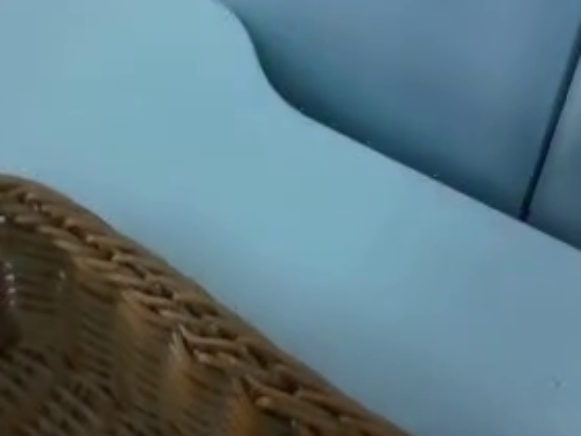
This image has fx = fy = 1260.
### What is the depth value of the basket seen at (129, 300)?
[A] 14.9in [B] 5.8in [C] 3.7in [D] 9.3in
[A]

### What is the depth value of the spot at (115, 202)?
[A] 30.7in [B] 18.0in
[B]

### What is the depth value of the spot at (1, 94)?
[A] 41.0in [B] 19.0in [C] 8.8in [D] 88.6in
[B]

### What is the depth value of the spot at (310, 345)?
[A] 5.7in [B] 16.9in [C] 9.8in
[B]

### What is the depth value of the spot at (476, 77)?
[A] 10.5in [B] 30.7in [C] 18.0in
[C]

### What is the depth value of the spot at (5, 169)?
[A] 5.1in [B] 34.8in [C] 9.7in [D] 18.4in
[D]

